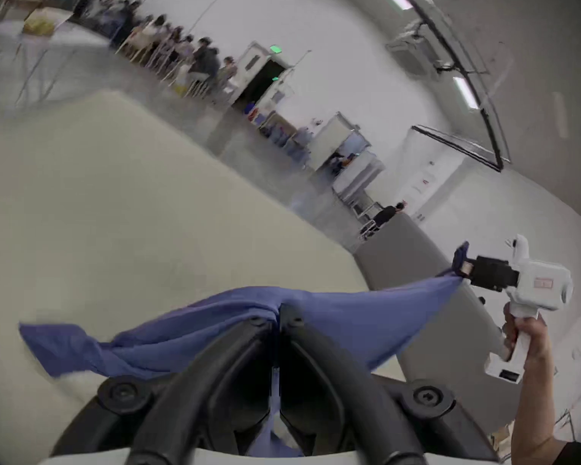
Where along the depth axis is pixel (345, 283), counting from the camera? 3.8 feet.
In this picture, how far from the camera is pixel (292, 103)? 19.9 feet.
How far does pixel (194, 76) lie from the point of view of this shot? 10.7 feet.
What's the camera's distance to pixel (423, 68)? 8.6 feet.
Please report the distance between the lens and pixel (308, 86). 18.9 feet.
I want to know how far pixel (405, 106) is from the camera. 20.5 feet.
